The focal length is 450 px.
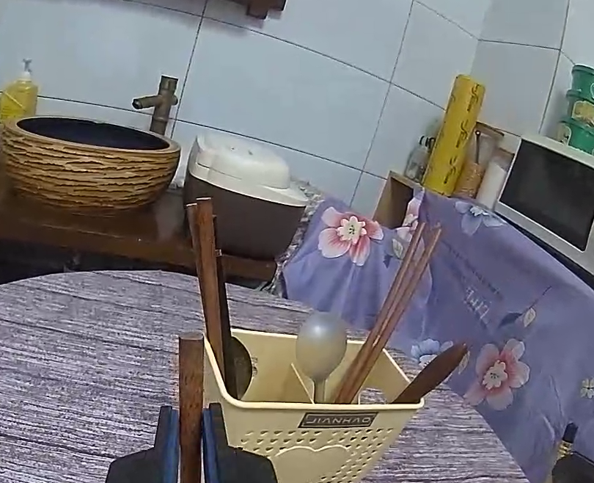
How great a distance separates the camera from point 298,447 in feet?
0.819

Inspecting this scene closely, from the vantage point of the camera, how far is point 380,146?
1.417 metres

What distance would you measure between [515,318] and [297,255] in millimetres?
497

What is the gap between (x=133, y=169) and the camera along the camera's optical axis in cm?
78.0

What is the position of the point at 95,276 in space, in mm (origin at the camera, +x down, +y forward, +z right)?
(45, 583, -280)

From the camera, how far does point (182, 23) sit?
3.532 feet

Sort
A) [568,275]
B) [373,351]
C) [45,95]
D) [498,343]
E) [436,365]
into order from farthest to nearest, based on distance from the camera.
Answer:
[45,95] → [498,343] → [568,275] → [373,351] → [436,365]

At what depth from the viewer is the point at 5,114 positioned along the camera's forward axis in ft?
3.015

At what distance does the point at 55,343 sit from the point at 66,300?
94 mm

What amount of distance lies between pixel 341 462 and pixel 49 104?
1130 mm

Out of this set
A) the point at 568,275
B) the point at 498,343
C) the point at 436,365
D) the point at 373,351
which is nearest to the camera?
the point at 436,365

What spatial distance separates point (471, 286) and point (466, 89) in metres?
0.565

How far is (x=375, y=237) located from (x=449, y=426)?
473 millimetres

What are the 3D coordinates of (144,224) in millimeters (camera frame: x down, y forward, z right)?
(-36, 839, -293)

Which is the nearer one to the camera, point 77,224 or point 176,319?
point 176,319

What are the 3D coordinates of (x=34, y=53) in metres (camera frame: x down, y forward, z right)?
(-0.521, 0.959, -0.645)

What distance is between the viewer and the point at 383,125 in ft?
4.567

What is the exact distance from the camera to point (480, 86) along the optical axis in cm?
118.9

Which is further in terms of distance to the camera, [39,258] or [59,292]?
[39,258]

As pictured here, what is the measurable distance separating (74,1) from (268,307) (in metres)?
0.933

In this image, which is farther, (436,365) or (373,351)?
(373,351)

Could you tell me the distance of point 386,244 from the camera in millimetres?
966

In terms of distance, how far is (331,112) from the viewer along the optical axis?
1318 mm
